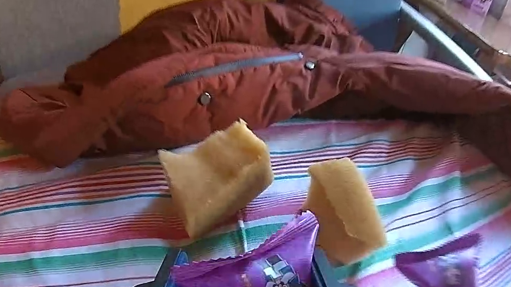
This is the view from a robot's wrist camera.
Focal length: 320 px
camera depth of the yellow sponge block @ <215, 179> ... 21 centimetres
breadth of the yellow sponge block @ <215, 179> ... 7 centimetres
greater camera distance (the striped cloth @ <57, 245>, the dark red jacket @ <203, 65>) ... the dark red jacket
